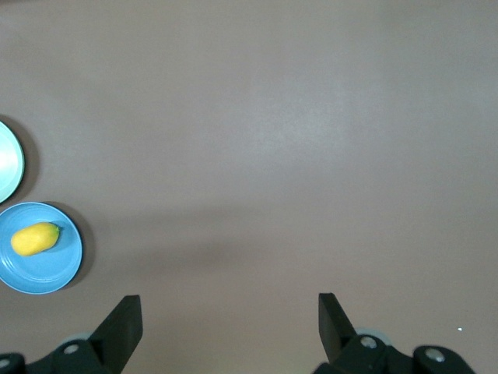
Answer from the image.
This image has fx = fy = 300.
Edge to edge, the lemon at (39, 237) spans 53 millimeters.
Measured from the camera, the lemon at (39, 237) is 591 millimeters away.
